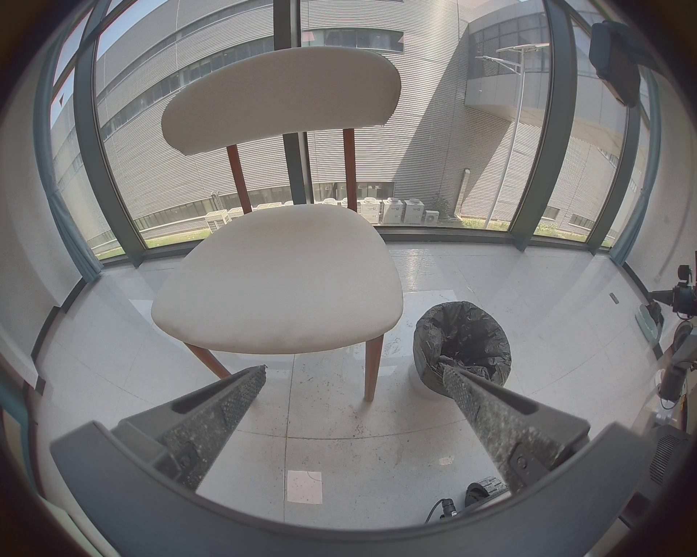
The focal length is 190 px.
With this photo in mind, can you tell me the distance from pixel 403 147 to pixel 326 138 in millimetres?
337

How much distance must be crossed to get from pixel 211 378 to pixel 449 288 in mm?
986

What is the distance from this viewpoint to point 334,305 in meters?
0.207

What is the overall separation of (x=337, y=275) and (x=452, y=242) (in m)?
1.005

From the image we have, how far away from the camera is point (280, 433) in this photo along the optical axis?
0.395 metres

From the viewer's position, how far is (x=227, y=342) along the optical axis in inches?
7.23

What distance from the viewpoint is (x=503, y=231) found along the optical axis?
1.022 m

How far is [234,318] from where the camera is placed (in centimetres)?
19.6

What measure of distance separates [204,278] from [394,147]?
0.848 meters

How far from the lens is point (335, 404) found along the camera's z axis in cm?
46.2

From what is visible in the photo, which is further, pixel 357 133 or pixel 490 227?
pixel 490 227

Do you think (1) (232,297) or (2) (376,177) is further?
(2) (376,177)

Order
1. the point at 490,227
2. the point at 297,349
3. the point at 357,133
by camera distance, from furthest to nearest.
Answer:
the point at 490,227, the point at 357,133, the point at 297,349

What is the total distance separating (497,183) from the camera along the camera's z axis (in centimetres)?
80.9

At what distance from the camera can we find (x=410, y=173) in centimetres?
78.9

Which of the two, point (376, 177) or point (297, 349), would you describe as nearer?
point (297, 349)

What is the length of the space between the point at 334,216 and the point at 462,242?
0.959 metres

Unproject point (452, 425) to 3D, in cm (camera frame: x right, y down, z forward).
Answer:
(29.4, 41.3, 40.3)

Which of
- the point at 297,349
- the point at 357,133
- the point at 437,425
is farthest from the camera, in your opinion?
the point at 357,133

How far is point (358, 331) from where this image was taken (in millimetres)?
194

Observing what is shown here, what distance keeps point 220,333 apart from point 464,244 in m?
1.191

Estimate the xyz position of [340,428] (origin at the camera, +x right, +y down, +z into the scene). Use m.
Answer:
(-0.021, 0.396, 0.416)

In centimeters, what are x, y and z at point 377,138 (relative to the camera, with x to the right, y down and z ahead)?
(12.5, -59.5, 67.7)
